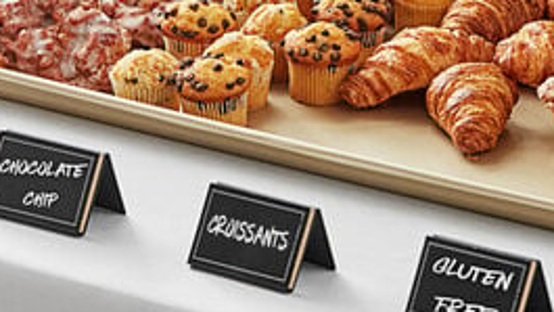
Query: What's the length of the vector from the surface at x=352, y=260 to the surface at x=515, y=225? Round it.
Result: around 0.1 meters
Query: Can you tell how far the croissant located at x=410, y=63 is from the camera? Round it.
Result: around 1.8 meters
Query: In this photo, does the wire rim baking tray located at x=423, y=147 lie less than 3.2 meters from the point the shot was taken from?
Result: yes
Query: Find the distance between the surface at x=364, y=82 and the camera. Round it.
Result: around 1.8 meters
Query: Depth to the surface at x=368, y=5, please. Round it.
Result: around 1.9 meters
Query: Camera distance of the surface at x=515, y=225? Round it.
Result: around 1.7 meters
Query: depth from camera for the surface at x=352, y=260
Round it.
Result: around 1.6 meters
